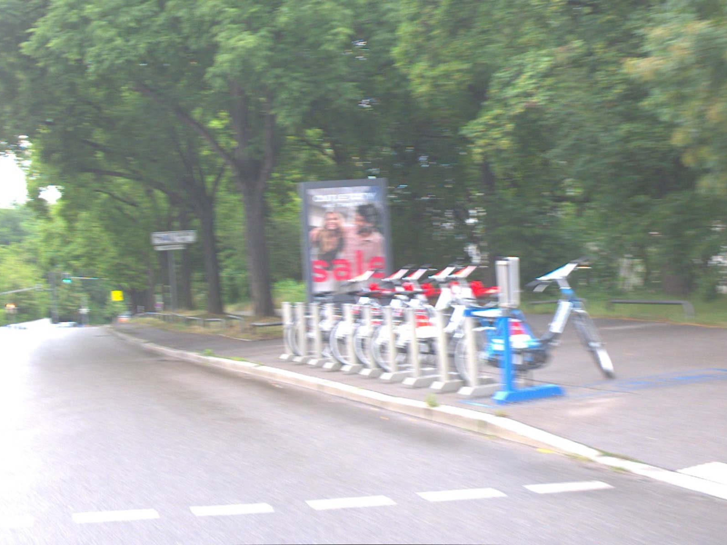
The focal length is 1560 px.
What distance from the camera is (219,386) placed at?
19.4 m

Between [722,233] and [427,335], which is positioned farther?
[722,233]

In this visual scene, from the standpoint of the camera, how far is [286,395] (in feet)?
56.0

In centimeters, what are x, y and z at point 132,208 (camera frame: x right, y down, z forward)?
(-992, -275, 6678)

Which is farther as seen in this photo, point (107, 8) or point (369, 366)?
point (107, 8)

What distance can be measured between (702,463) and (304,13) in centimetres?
1519

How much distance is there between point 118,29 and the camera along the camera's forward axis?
82.9 feet

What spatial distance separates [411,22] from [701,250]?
6391mm

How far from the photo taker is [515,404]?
519 inches

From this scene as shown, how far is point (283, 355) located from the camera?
22.5m

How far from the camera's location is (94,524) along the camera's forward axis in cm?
895

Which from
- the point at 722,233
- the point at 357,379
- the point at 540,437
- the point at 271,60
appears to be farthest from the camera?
the point at 271,60

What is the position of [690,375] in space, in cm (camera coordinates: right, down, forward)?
(303, 95, 1445)

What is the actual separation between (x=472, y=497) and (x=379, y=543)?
1.41m

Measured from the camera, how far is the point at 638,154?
2197cm

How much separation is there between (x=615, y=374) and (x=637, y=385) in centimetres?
35

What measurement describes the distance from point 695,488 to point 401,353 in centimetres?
706

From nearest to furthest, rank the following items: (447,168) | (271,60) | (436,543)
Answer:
(436,543) → (271,60) → (447,168)

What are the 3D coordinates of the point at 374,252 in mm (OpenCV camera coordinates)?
(172, -319, 25123)

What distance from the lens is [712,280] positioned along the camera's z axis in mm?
22281

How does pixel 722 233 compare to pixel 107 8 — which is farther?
pixel 107 8

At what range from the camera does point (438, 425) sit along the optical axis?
13408 millimetres

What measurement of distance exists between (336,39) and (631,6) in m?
4.69
